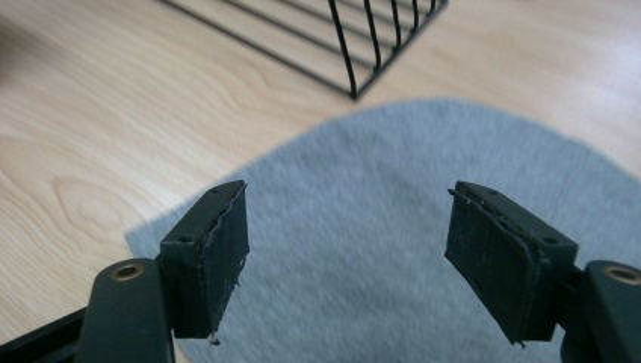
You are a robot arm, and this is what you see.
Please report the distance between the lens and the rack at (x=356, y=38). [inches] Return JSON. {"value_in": 9.7}
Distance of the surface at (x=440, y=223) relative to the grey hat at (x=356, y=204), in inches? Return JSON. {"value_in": 1.7}
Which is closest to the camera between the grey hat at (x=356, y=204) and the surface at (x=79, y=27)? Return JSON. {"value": "grey hat at (x=356, y=204)"}
